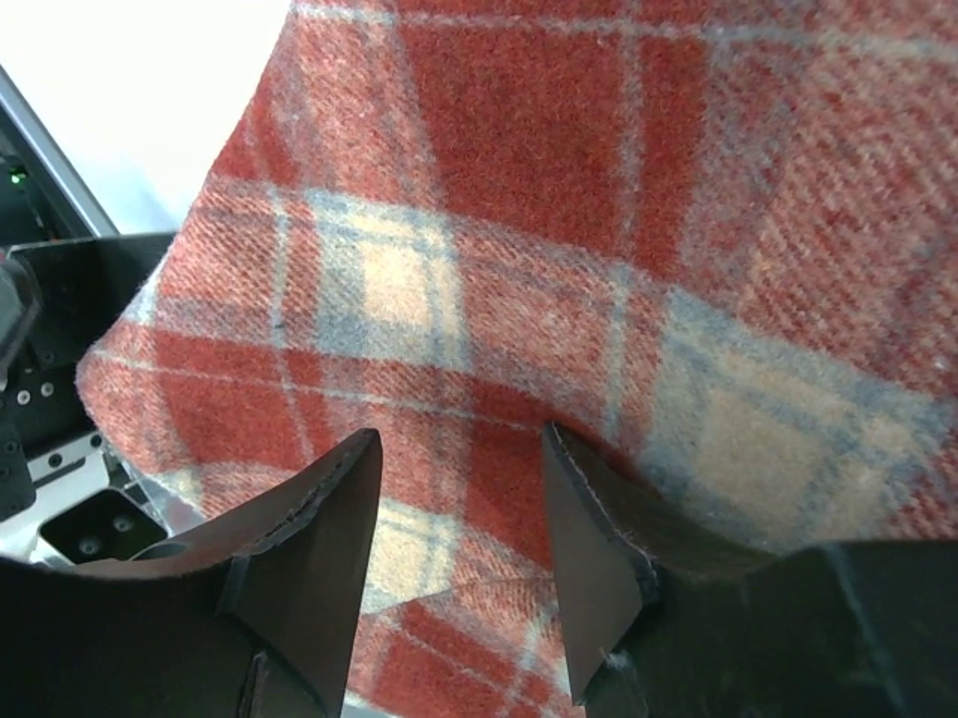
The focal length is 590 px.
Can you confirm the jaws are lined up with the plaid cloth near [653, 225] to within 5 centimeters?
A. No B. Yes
A.
